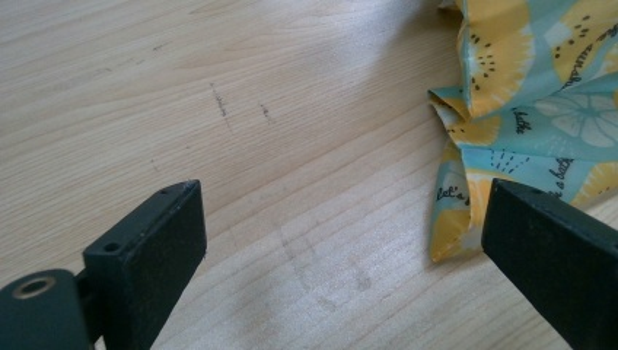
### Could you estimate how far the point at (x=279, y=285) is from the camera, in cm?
about 12.7 cm

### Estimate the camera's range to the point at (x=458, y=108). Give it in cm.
about 15.1 cm

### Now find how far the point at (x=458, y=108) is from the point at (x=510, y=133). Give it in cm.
about 2.7 cm

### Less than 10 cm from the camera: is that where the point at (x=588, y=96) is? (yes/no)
no

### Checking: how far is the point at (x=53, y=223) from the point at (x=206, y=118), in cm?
about 8.9 cm

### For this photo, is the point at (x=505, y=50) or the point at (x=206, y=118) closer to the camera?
the point at (x=505, y=50)

